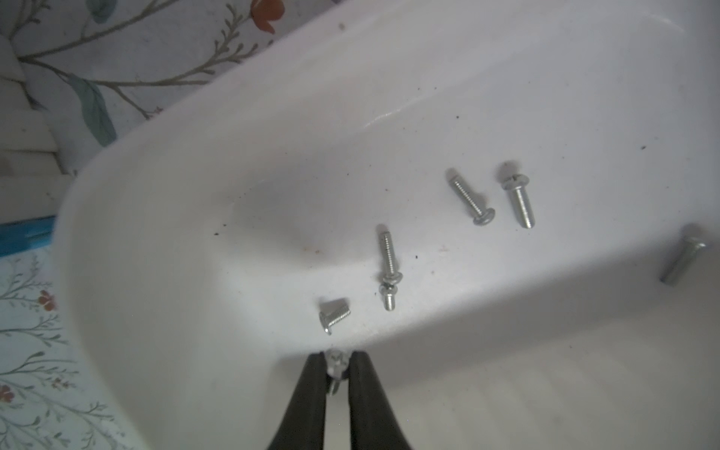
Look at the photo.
For this image, determine the depth of pixel (55,41). Give it in centimetres.
11.7 centimeters

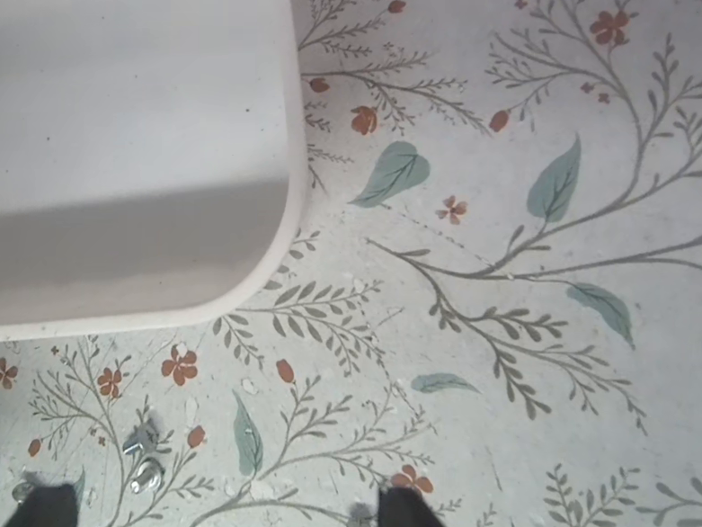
For this image, determine the depth of pixel (457,250). Give it in centimetres.
25.8 centimeters

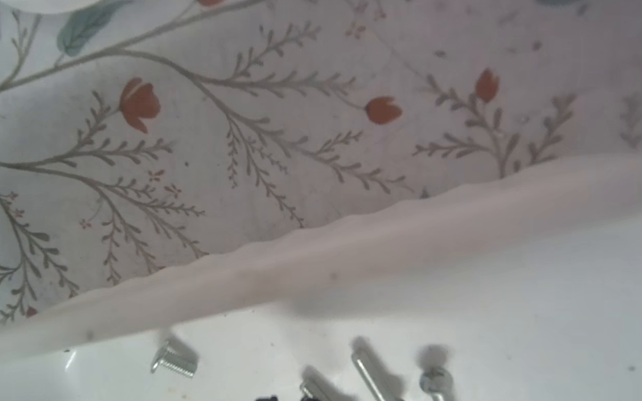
For this image, determine the depth of pixel (411,133). Give it in centimetres.
10.6 centimeters

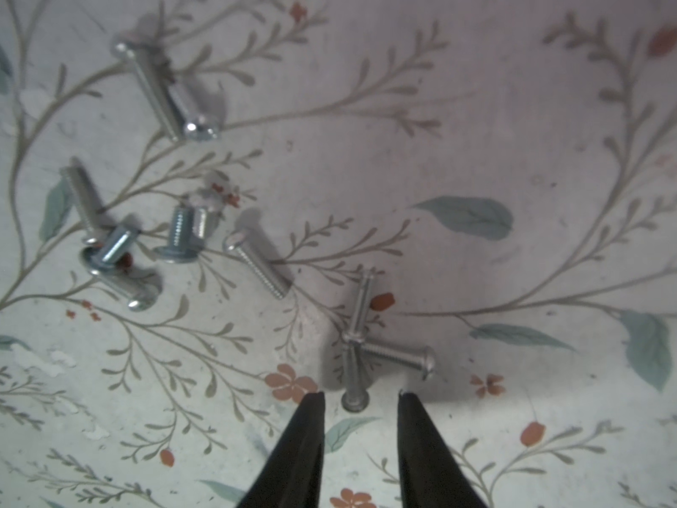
For this image, determine the depth of pixel (672,112). Give it in centimetres.
5.9 centimeters

